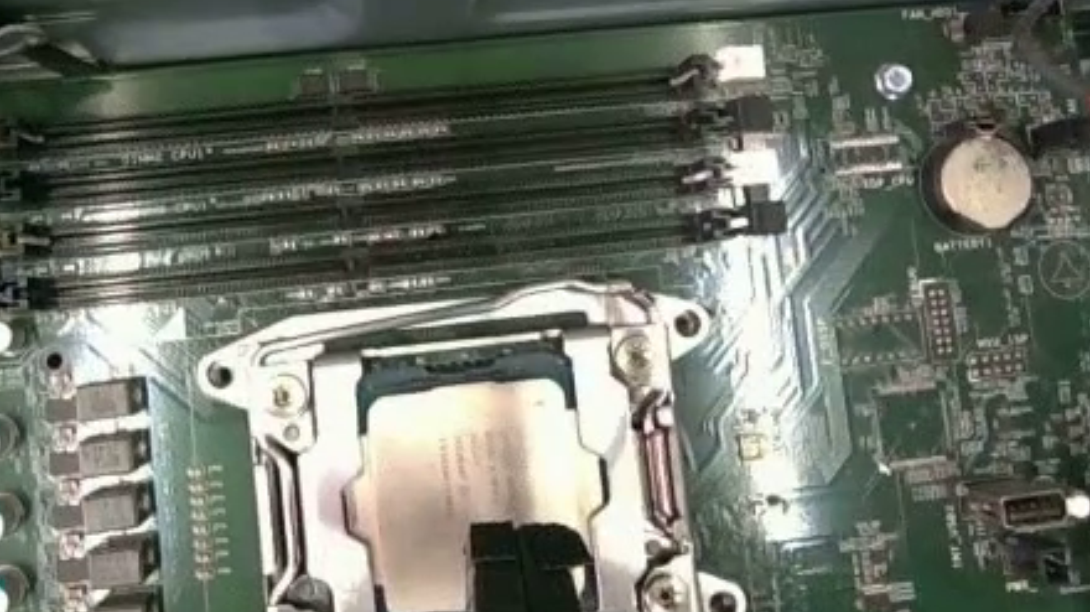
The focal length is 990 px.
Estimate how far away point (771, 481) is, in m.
0.20
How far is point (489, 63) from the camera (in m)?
0.20
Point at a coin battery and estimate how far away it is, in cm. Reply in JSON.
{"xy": [977, 172], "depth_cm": 20.3}
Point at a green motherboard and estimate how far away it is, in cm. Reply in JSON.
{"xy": [855, 400], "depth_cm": 20.2}
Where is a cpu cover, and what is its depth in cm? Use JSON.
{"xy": [452, 325], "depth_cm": 19.5}
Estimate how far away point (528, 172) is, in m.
0.20
